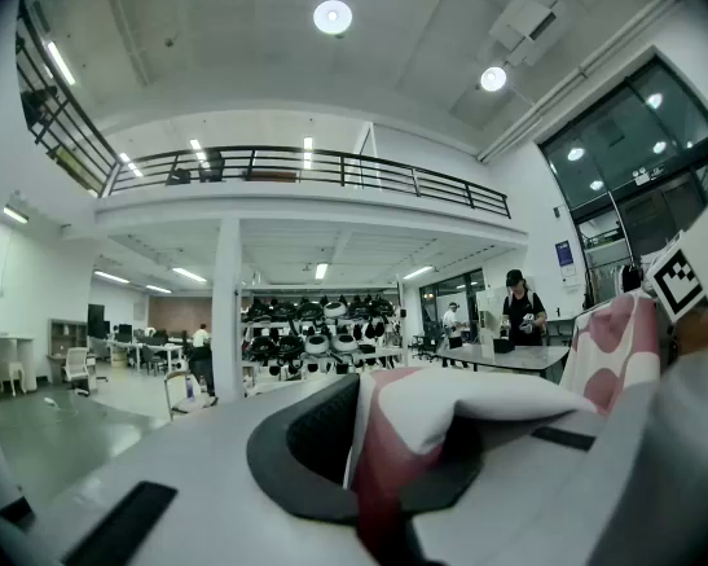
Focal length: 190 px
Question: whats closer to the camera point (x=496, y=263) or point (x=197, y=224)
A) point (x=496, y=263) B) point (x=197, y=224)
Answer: B)

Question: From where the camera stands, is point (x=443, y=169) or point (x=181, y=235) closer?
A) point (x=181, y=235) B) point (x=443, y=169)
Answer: A)

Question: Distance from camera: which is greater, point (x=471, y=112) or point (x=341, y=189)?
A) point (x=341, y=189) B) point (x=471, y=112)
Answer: B)

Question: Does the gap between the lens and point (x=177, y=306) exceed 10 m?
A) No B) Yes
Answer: A)

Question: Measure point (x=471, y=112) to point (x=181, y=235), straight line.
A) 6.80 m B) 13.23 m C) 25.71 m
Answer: A)

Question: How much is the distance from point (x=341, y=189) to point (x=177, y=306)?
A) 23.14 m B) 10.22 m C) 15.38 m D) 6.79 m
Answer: D)

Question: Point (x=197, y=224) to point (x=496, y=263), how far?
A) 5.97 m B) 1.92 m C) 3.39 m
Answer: A)

